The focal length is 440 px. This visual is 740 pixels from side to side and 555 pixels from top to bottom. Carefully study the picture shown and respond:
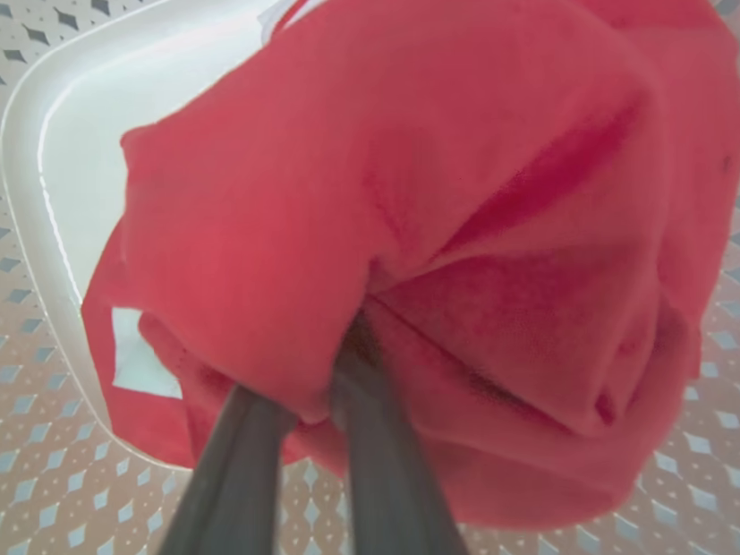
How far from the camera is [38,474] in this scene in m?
0.148

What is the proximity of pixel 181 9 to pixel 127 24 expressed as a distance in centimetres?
2.3

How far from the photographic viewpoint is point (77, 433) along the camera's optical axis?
0.168m

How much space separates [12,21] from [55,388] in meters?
0.140

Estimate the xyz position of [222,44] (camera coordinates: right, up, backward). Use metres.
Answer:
(-0.066, 0.105, -0.191)

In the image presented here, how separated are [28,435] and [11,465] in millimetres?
12

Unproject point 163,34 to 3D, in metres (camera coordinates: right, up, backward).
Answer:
(-0.089, 0.105, -0.180)

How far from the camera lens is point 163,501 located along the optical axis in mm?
174

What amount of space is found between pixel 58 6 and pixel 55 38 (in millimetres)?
17

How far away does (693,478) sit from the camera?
0.149 m

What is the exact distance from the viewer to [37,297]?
6.77 inches

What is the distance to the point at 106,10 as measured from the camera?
0.156 metres

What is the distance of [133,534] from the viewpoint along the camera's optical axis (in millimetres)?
157

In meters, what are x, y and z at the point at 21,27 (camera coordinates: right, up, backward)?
(-0.125, 0.091, -0.142)

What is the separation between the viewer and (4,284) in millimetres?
158

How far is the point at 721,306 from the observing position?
17.2 cm

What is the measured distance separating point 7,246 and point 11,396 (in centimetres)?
6.0

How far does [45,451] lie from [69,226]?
96mm
